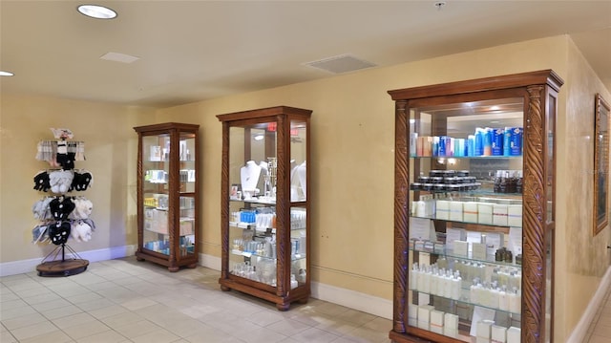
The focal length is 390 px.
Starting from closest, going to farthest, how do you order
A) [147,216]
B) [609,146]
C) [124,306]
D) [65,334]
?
[65,334] < [124,306] < [609,146] < [147,216]

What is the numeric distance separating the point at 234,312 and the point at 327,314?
39.8 inches

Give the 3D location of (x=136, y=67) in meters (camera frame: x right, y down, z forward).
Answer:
(-1.79, -1.10, 4.16)

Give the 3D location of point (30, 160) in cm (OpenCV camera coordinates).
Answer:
(-414, -17, 590)

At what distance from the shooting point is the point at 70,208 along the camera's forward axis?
5.82 metres

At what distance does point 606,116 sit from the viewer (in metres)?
4.93

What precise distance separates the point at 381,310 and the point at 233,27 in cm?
311

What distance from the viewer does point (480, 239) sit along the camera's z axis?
10.2ft

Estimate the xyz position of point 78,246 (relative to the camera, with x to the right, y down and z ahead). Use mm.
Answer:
(-3676, 1207, 6363)

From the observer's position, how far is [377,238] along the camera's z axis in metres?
4.19

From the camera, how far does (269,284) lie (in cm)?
455

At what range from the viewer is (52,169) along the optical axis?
19.9 ft

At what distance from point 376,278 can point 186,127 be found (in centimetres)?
361

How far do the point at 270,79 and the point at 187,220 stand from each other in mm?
2754

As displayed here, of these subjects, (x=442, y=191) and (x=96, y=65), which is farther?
(x=96, y=65)

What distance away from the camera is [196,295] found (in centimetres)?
480

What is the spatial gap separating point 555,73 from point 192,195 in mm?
4982

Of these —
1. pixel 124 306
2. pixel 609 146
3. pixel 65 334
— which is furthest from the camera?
pixel 609 146

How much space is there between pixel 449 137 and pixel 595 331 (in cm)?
259

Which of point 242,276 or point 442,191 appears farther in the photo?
point 242,276

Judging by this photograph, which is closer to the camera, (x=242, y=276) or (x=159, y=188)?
(x=242, y=276)

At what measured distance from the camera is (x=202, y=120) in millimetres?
6285

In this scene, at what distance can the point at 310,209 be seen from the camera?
4.72 m
